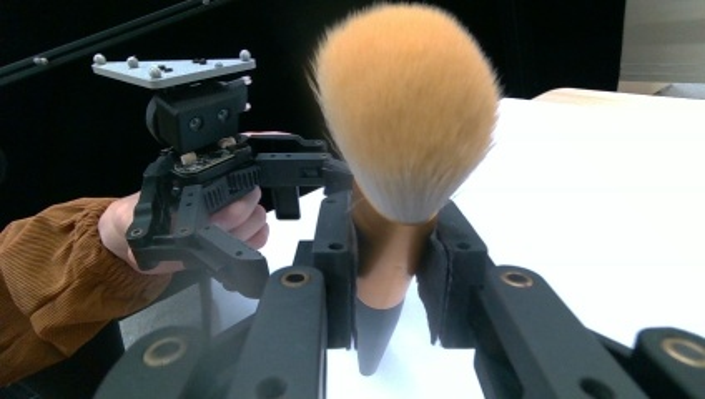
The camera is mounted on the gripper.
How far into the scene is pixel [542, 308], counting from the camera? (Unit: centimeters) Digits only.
6.1
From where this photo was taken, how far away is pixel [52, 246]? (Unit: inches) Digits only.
10.9
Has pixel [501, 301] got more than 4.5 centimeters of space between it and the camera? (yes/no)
Yes.
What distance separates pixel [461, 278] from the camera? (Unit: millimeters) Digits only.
74
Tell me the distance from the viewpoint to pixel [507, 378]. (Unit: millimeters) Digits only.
62
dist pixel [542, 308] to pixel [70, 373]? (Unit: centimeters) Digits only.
44.0
